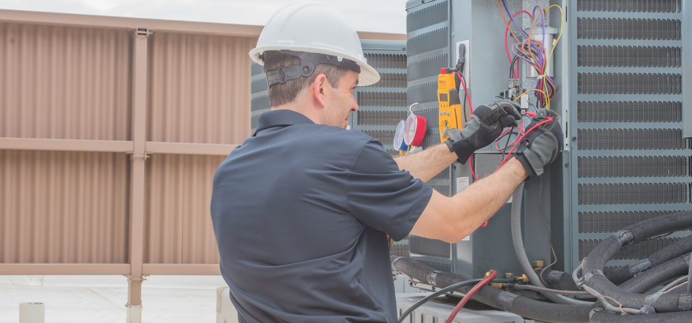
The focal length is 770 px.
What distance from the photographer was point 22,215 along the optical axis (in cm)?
780

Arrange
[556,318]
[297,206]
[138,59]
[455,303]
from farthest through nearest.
[138,59]
[455,303]
[556,318]
[297,206]

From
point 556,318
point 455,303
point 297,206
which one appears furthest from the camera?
point 455,303

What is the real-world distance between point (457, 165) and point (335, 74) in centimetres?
125

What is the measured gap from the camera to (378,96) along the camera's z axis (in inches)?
195

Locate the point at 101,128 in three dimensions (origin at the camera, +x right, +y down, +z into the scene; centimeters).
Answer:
(-251, -34, 791)

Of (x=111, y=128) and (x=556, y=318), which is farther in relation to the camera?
(x=111, y=128)

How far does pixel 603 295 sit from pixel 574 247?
55 cm

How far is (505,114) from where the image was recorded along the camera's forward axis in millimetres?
3011

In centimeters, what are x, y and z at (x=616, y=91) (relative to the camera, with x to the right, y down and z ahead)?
(116, -30, 330)

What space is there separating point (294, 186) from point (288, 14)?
64 cm

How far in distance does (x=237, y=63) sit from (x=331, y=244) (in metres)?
6.54

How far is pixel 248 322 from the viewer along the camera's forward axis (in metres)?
2.24

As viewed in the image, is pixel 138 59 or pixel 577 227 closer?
pixel 577 227

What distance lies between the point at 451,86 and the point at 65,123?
561cm

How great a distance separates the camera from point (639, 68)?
3317mm

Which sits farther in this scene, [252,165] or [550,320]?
[550,320]

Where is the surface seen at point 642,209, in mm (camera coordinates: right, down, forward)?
(1279, 206, 3333)

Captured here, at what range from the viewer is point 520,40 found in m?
3.31

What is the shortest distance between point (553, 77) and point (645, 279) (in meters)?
0.91

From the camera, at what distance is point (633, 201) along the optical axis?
3324mm

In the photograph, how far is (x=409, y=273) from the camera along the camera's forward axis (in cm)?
366

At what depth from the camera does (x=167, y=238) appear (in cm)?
814
